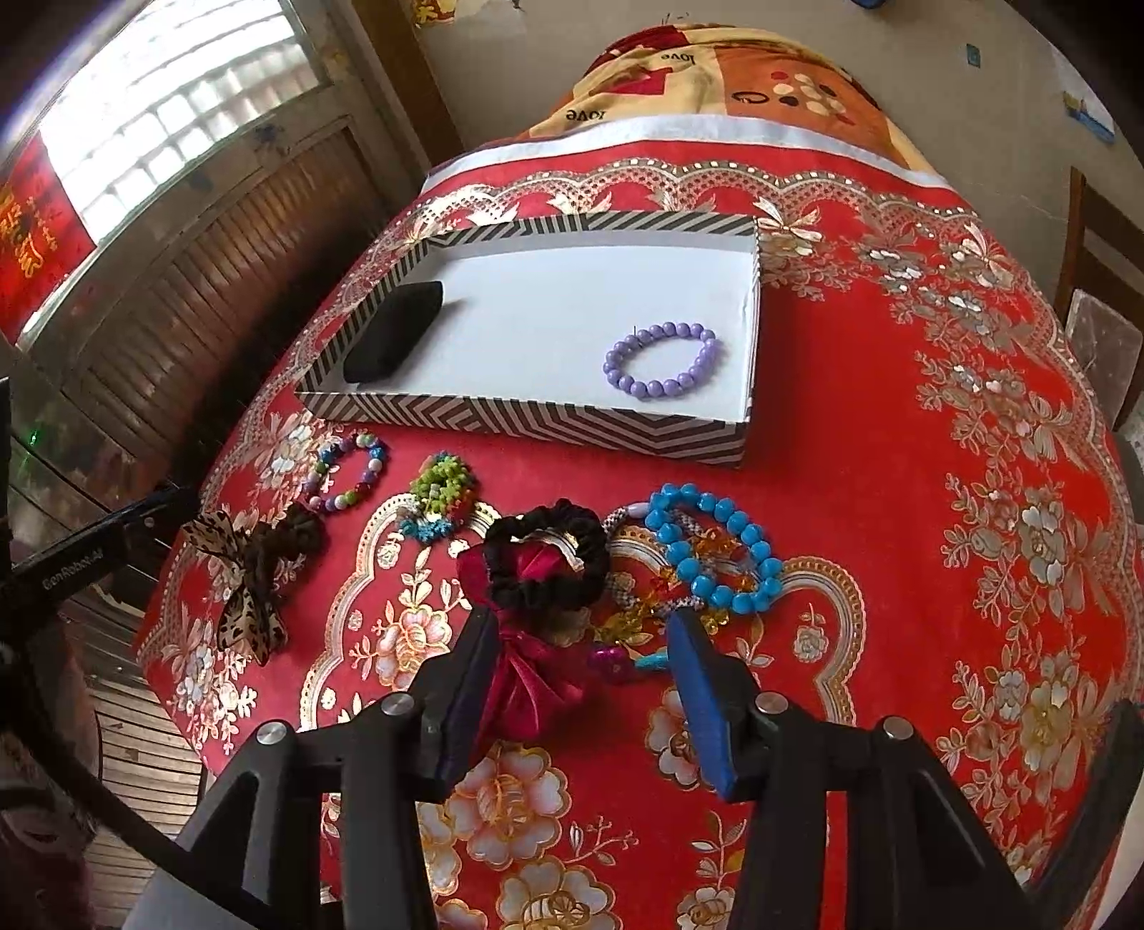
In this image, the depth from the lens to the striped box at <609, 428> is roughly 8.5 inches.
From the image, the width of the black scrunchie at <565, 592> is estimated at 2.2 inches.
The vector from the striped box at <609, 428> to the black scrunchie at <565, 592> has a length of 3.4 inches.
